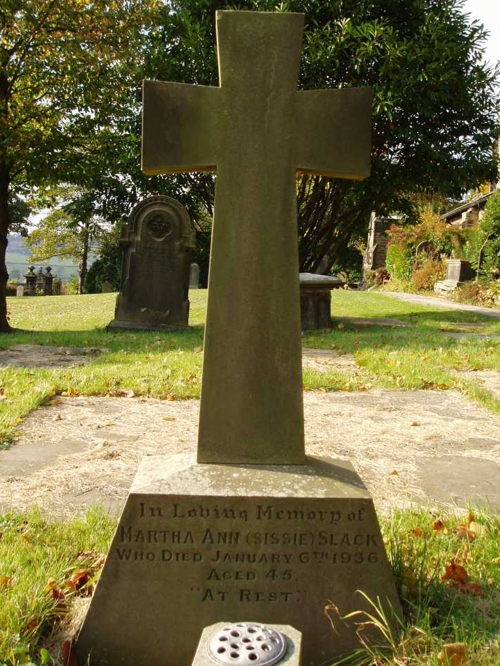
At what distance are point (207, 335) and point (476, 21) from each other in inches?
483

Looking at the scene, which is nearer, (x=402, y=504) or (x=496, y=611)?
(x=496, y=611)

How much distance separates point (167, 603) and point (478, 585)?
3.91 ft

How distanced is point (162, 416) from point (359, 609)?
124 inches

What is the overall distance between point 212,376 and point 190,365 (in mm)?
4776

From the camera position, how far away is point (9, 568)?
241cm

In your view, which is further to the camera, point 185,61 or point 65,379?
point 185,61

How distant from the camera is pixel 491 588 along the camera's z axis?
2419 millimetres

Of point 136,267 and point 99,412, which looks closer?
point 99,412

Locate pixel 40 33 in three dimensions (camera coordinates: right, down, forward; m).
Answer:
(-3.69, -5.28, 10.97)

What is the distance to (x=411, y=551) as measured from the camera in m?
2.63

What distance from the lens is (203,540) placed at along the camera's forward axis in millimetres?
2252

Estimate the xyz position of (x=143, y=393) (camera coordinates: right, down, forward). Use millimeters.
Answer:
(-1026, 583, 6010)

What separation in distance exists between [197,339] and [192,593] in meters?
7.93

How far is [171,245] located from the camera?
1206 centimetres

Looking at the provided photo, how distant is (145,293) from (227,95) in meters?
9.87

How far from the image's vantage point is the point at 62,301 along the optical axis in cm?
2275

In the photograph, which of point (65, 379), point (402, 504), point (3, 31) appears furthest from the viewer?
point (3, 31)

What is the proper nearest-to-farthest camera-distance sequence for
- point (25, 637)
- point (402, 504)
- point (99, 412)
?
1. point (25, 637)
2. point (402, 504)
3. point (99, 412)

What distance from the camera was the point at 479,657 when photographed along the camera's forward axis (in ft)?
6.54

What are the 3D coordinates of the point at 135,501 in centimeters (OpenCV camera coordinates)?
(-41, 60, 225)

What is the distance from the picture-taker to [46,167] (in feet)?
37.4

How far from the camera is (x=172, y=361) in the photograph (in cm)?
752
